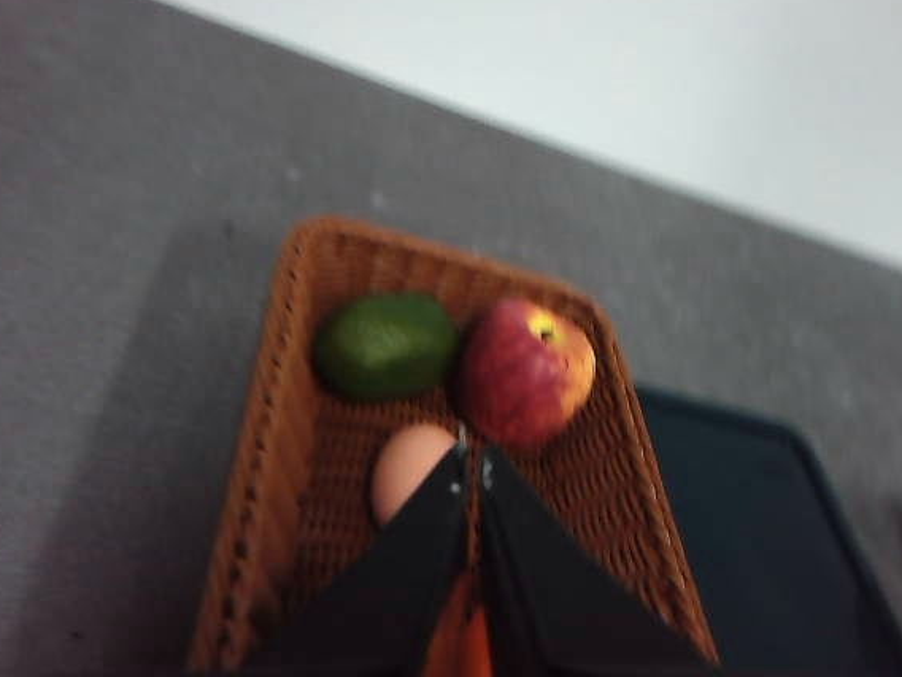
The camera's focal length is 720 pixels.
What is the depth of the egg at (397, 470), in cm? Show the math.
Real size ~ 4.5 cm
Edge pixels: (371, 501), (436, 425)
Apparent size = sqrt((436 - 371)**2 + (501 - 425)**2) = 100 px
Distance from the camera = focal length * real size / apparent size = 720 * 4.5 / 100 = 32.4 cm
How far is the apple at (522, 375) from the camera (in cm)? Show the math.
Real size ~ 6.6 cm
Edge pixels: (465, 347), (580, 405)
Apparent size = sqrt((580 - 465)**2 + (405 - 347)**2) = 129 px
Distance from the camera = focal length * real size / apparent size = 720 * 6.6 / 129 = 36.8 cm
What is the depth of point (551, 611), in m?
0.08
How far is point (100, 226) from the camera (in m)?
0.41
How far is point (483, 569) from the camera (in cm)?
10.7
